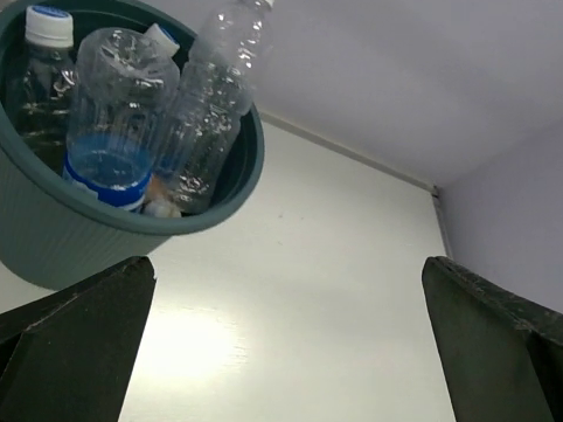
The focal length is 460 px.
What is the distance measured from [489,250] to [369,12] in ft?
1.944

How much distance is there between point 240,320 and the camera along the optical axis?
617 millimetres

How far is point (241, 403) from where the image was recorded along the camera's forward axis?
56.7 centimetres

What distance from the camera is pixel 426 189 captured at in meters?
1.070

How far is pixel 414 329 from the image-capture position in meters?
0.814

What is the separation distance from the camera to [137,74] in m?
0.321

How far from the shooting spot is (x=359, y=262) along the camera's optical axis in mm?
809

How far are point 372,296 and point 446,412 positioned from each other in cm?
23.9

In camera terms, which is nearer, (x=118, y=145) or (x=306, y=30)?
(x=118, y=145)

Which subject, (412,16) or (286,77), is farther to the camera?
(286,77)

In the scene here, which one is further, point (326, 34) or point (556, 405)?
point (326, 34)

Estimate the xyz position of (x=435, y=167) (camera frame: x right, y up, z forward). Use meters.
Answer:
(0.360, 0.101, 1.053)

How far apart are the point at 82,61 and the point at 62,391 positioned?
0.909 feet

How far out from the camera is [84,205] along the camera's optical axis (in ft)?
1.026

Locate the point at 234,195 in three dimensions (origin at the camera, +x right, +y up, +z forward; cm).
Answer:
(-4.0, 1.3, 39.1)

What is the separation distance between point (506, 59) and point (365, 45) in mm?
258

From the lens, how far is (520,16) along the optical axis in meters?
0.701
